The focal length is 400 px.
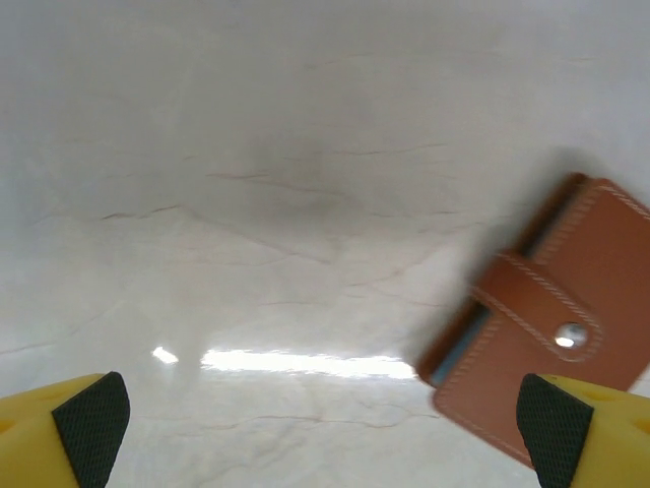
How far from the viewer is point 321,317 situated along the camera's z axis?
159 mm

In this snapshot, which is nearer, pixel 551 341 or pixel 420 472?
pixel 551 341

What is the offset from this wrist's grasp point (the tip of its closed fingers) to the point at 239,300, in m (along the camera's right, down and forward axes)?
(-0.032, -0.014, 0.061)

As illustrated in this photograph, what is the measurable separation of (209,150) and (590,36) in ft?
0.485

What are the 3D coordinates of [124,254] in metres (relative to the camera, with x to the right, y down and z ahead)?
(-0.072, 0.003, 0.147)

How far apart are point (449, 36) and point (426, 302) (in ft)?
0.330

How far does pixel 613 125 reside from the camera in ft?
0.509

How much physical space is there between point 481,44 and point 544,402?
12.4 cm

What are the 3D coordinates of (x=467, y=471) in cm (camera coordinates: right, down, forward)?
(6.7, 10.2, 17.8)

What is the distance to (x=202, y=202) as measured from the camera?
0.479 feet

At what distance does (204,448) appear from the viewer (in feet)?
0.539

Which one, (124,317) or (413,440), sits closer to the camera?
(124,317)

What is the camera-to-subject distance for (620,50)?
15.0 centimetres

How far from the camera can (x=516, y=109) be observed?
0.150 metres

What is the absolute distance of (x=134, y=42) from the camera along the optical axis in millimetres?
134

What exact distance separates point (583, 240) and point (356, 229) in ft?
0.268

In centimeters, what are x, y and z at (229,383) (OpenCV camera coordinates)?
(-3.6, 5.6, 16.0)

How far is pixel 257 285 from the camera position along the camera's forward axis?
0.154m

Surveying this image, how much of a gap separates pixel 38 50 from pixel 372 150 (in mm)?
119

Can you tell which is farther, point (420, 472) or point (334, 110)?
point (420, 472)

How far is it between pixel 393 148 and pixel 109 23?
0.107 m

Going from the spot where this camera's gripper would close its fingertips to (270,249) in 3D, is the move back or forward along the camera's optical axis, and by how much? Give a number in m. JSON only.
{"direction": "forward", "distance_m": 0.059}

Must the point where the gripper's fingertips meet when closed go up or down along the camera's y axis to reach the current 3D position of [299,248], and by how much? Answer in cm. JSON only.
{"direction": "up", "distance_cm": 3.4}

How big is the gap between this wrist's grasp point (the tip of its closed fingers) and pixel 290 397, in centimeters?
7.7

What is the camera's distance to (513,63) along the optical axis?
147 mm
